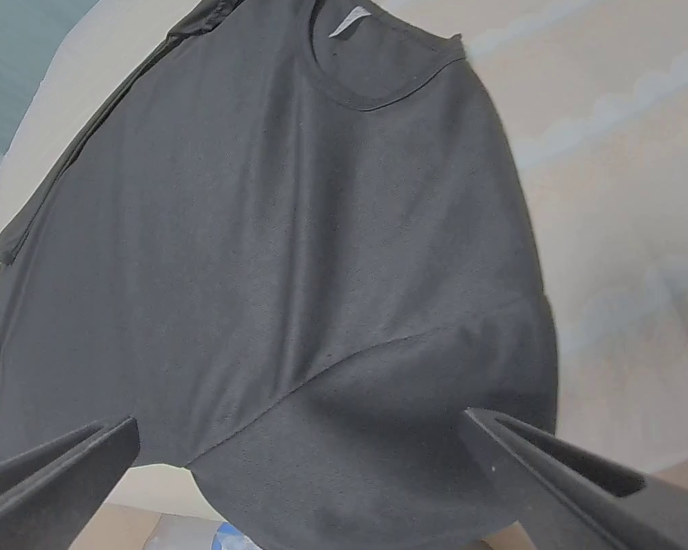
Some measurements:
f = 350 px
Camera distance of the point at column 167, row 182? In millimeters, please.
249 mm.
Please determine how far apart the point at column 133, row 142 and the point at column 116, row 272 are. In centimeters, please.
14.5 cm.
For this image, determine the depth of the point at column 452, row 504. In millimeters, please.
120 mm.
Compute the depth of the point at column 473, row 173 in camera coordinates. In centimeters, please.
15.5 cm.
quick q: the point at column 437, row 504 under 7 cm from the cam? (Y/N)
N.
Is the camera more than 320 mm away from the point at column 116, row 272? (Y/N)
N.
